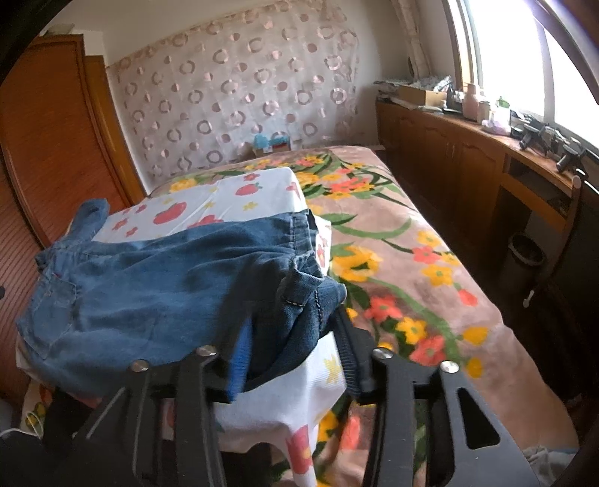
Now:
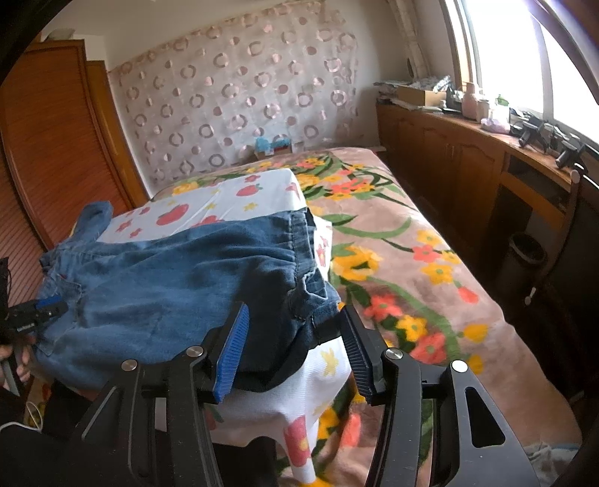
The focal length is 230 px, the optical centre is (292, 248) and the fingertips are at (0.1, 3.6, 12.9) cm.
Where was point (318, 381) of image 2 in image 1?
[321, 390]
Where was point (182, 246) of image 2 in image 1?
[179, 247]
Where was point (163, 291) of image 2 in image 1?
[157, 294]
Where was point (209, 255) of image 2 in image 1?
[205, 256]
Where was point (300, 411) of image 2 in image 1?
[303, 420]
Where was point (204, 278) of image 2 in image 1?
[200, 280]
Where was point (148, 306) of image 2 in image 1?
[142, 310]
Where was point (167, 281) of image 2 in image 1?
[161, 284]
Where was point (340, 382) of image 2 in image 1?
[341, 388]
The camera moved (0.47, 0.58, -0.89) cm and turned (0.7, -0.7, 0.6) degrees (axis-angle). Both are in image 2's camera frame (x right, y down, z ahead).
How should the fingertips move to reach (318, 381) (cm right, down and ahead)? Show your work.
Match in image 1: (321, 390)
Lens distortion: too large to triangulate
Estimated depth ≈ 16.8 cm
Right of the camera ≈ 2.2 cm
Down from the camera ≈ 11.1 cm
From the fingertips = (right, down, depth) - fingertips = (2.2, 11.1, 16.8) - (0.1, 3.6, 12.9) = (2.1, 7.5, 3.9) cm
Would the fingertips close on that exact spot? no
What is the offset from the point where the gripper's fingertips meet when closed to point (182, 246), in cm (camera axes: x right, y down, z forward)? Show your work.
Match in image 1: (179, 247)
Lens distortion: small
Without the rotation = (179, 247) rotated by (-0.7, 0.7, -0.6) degrees = (182, 251)
Shift in y = 251 - 246 = 5 px, too small to triangulate
Estimated depth ≈ 23.6 cm
Right of the camera ≈ -12.3 cm
Down from the camera ≈ -0.2 cm
From the fingertips = (right, down, depth) - fingertips = (-12.3, -0.2, 23.6) - (0.1, 3.6, 12.9) = (-12.4, -3.8, 10.7) cm
Would the fingertips close on that exact spot? no
